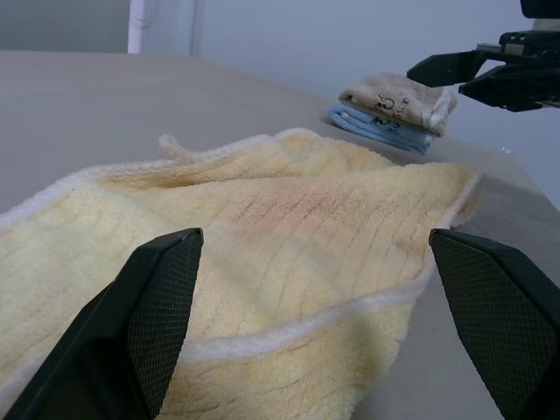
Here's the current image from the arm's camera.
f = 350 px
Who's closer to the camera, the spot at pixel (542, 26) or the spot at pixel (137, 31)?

spot at pixel (542, 26)

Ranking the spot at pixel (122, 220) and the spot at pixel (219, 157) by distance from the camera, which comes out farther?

spot at pixel (219, 157)

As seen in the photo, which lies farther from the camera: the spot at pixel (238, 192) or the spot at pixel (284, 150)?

spot at pixel (284, 150)

